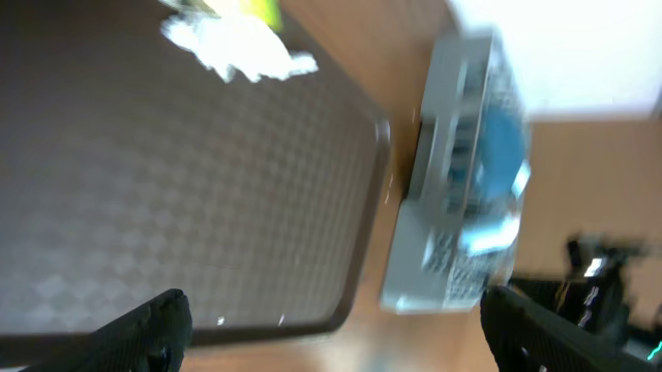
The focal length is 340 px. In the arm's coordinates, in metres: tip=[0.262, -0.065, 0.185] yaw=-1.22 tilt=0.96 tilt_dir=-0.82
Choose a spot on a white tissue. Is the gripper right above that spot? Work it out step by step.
White tissue: pixel (233, 42)
Where the gripper would land: (88, 213)
Error right in the image ≈ 0.103 m
Error up in the image ≈ 0.123 m
Image right, in the arm's axes = (cos(yaw), sin(yaw)) = (cos(-1.22), sin(-1.22)) = (0.344, -0.939)
Image up, in the arm's axes = (-sin(yaw), cos(yaw)) = (0.939, 0.344)
Move = error right × image right + error up × image up = 0.103 × (0.344, -0.939) + 0.123 × (0.939, 0.344) = (0.151, -0.054) m
Target = tip + move = (0.262, -0.065) + (0.151, -0.054) = (0.413, -0.119) m
Length of the move = √(0.151² + (-0.054)²) = 0.160 m
Lined up (within 0.02 m)? 0.160 ≥ 0.02, so no
